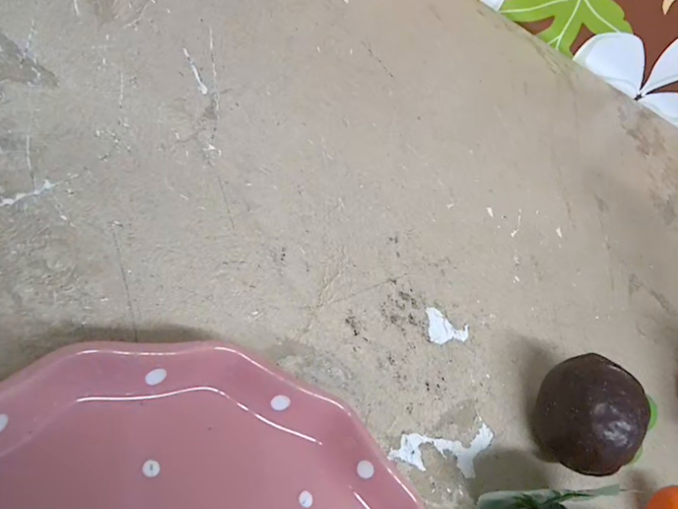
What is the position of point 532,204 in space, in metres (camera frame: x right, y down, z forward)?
(0.143, -0.034, 0.471)

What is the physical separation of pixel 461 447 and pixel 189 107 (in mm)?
203

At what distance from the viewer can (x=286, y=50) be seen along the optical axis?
0.404 metres

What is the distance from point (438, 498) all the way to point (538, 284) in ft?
0.581

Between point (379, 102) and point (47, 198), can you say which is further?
point (379, 102)

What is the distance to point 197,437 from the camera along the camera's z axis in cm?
24.9

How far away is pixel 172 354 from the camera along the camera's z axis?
0.807ft

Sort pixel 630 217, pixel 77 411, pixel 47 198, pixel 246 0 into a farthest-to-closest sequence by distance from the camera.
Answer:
pixel 630 217 → pixel 246 0 → pixel 47 198 → pixel 77 411

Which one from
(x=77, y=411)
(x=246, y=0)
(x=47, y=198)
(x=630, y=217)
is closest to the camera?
(x=77, y=411)

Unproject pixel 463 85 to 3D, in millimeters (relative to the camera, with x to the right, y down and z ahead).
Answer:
(96, -118, 497)

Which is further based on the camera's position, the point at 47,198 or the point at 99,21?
the point at 99,21

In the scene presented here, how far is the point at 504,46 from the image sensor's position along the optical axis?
0.571m

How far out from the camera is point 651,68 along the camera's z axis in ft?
2.322

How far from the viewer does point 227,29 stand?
0.385m

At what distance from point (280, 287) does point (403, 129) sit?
158 mm

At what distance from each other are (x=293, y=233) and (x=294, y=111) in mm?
77

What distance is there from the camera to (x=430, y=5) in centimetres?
52.7

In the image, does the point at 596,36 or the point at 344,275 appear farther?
the point at 596,36

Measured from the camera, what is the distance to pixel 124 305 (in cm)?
27.4

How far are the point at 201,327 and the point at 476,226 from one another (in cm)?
20.1

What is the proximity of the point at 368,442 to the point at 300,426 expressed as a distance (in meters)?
0.027

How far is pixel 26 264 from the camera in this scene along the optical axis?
263 mm

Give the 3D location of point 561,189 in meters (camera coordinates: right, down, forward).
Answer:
(0.177, -0.048, 0.504)
